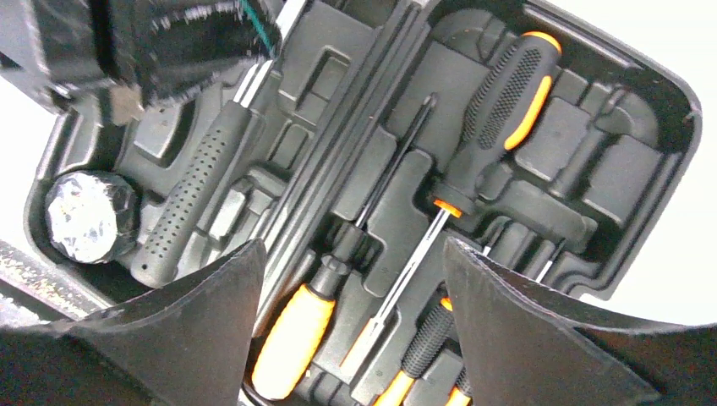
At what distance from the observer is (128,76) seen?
9.6 cm

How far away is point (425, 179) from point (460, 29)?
8.4cm

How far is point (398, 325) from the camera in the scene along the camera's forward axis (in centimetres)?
19.2

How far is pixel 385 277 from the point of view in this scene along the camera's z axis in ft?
0.633

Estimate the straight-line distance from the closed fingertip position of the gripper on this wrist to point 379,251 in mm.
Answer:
48

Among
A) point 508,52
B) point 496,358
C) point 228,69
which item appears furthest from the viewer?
point 508,52

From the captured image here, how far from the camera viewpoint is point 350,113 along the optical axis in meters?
0.186

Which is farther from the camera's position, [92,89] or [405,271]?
[405,271]

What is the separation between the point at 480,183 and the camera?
0.593 ft

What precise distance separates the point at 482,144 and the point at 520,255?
0.060 meters

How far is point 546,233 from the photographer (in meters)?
0.195

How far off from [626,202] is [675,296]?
2.80 inches

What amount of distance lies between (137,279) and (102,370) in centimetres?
17.9

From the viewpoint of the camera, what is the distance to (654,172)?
6.80 inches

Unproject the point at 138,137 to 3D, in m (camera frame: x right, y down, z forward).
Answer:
(-0.129, -0.039, 0.214)

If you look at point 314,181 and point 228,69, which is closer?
point 228,69

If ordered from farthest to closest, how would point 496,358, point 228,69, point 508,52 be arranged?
point 508,52 → point 228,69 → point 496,358

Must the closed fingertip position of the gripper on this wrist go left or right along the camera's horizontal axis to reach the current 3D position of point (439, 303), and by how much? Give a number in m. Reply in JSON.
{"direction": "right", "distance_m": 0.045}

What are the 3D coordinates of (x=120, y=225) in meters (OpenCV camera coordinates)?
(-0.135, 0.012, 0.207)

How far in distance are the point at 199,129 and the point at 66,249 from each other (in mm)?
104

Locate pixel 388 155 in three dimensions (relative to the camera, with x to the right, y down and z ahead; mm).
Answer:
(17, -26, 191)

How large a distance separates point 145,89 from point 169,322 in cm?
6.8

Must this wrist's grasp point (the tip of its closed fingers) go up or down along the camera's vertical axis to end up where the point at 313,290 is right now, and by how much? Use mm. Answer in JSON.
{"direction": "down", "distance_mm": 29}

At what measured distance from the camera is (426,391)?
19.2 centimetres

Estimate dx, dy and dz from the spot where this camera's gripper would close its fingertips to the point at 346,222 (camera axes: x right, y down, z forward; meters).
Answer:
(-0.004, -0.007, 0.046)

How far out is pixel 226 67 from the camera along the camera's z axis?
5.39 inches

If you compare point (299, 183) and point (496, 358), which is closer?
point (496, 358)
